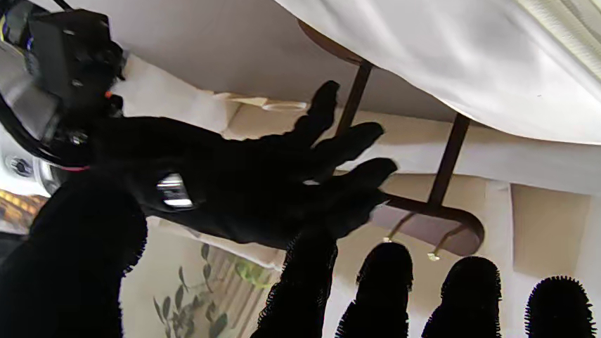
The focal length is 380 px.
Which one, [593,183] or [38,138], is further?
[593,183]

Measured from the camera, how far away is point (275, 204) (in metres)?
0.22

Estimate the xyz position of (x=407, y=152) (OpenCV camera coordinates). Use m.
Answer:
(0.179, -0.026, 0.630)

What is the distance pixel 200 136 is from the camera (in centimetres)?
24.7

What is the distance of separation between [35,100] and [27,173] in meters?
0.05

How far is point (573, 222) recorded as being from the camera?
44.0 cm

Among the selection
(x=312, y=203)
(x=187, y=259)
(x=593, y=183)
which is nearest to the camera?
(x=312, y=203)

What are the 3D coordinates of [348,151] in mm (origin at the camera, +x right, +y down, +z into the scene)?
(33, -11, 258)

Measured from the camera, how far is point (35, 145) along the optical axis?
235 mm

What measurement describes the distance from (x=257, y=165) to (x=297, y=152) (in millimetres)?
29

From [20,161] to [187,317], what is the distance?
0.68m

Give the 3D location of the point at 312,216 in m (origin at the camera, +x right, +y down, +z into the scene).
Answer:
(0.007, 0.027, 0.222)

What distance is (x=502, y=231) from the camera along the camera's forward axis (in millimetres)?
483

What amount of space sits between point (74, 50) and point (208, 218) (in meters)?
0.12

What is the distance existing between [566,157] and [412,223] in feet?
0.81

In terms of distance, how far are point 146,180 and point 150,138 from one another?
28 mm

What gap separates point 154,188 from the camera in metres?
0.23

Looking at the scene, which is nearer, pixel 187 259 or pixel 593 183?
pixel 593 183

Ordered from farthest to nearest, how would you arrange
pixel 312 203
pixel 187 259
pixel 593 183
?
pixel 187 259 → pixel 593 183 → pixel 312 203

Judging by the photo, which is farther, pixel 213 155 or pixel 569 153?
pixel 569 153

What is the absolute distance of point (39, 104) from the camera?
23.6 cm

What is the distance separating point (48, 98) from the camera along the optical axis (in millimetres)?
238

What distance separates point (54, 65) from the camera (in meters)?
0.23
